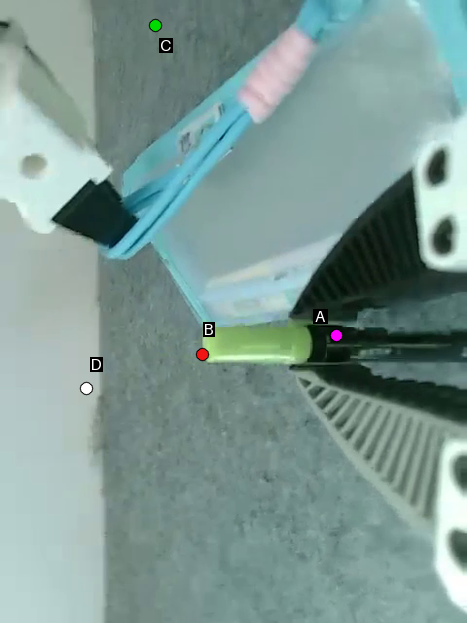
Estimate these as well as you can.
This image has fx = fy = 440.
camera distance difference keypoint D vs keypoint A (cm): 30.7
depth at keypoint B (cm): 32.9
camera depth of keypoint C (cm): 44.0
